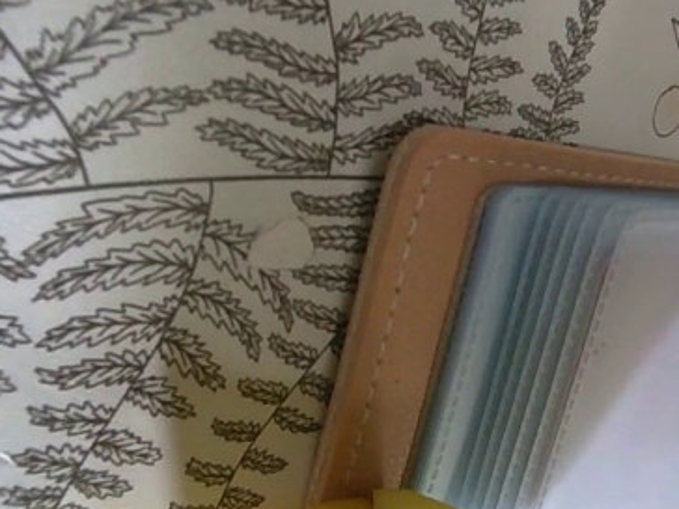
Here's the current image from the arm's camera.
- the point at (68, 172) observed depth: 6.1 cm.
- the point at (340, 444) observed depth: 8.6 cm.
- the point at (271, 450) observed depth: 8.4 cm.
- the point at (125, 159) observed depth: 6.3 cm.
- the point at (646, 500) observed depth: 11.1 cm.
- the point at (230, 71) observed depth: 6.6 cm.
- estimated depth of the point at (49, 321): 6.4 cm.
